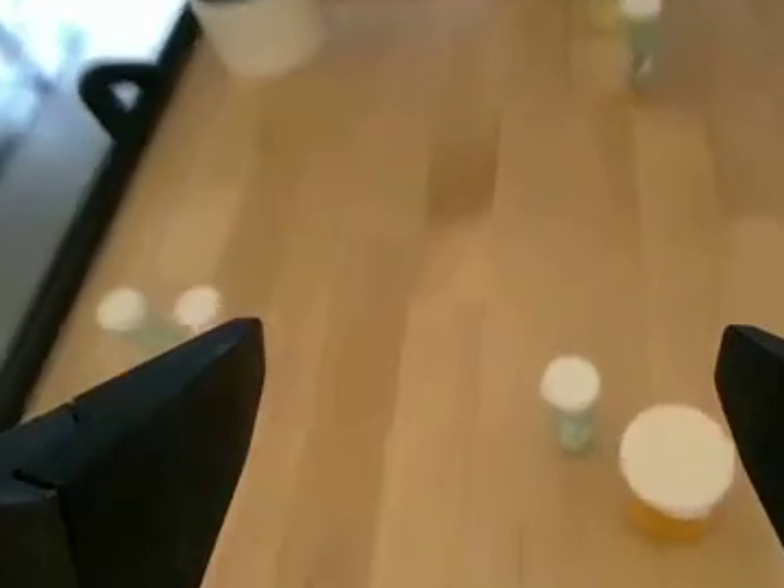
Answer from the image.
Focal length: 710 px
1. Report fingertip-to-white cap located at (x=678, y=447) range. Reply in plain English.
approx 21.8 cm
